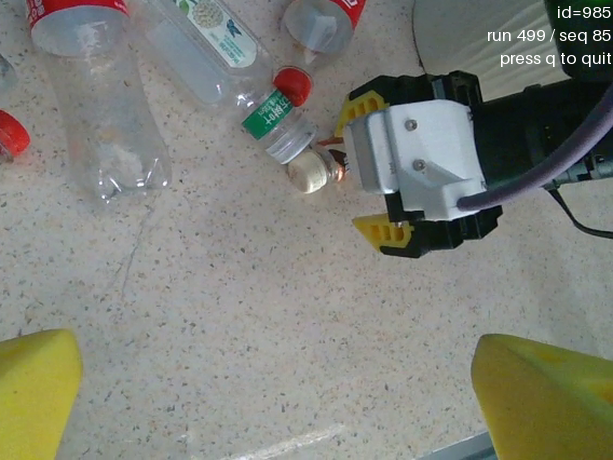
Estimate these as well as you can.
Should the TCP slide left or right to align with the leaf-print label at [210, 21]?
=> left
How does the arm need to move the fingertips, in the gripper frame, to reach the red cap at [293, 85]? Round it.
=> right by 1 centimeter, up by 0 centimeters, forward by 27 centimeters
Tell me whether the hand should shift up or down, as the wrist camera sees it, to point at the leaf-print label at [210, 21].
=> up
